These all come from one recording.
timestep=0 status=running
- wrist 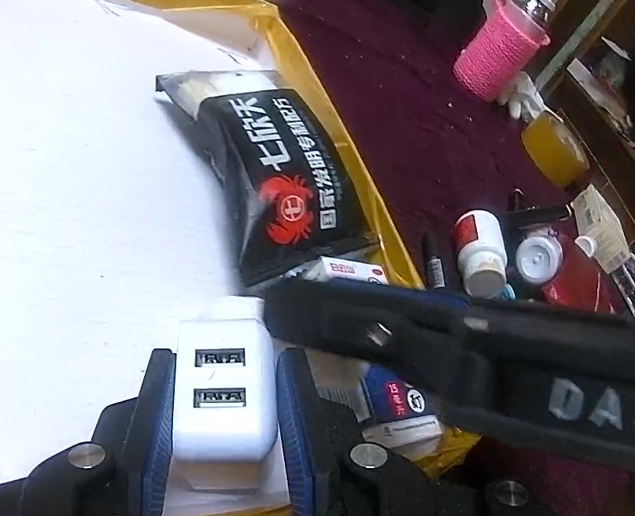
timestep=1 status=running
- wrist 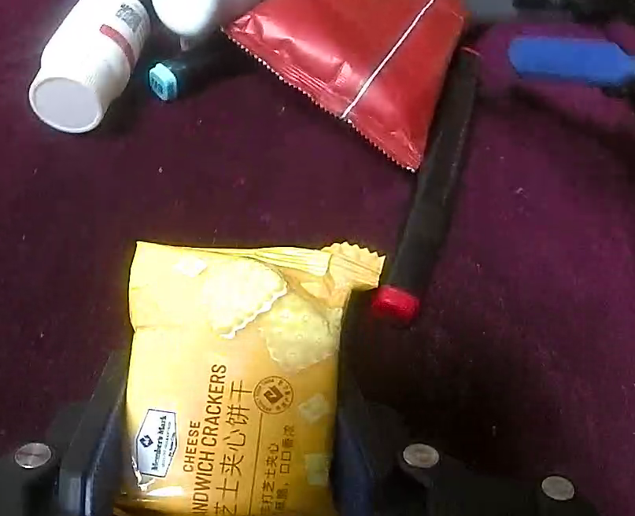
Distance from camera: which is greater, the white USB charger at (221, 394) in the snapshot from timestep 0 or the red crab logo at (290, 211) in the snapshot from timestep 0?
red crab logo
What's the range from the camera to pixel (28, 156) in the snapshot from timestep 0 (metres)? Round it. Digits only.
0.17
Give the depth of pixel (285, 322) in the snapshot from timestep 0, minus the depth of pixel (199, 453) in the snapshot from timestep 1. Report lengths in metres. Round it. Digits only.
0.03
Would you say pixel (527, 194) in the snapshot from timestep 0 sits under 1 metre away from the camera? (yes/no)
yes
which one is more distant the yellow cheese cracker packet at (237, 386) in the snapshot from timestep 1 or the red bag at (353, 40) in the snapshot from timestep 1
red bag
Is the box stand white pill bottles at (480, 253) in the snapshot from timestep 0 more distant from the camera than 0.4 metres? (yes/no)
no
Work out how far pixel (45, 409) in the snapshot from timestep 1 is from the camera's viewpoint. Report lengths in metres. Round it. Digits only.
0.11
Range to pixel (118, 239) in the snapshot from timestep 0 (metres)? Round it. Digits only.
0.17
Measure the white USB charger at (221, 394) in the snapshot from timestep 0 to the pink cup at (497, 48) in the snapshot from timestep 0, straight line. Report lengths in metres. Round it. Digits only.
0.64
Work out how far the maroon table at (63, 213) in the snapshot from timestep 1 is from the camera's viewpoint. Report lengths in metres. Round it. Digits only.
0.14
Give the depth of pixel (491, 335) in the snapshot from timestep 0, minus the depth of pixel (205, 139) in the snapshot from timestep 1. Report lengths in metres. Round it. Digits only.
-0.09
